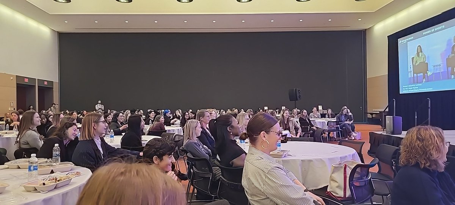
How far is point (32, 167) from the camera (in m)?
2.696
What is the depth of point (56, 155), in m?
3.322
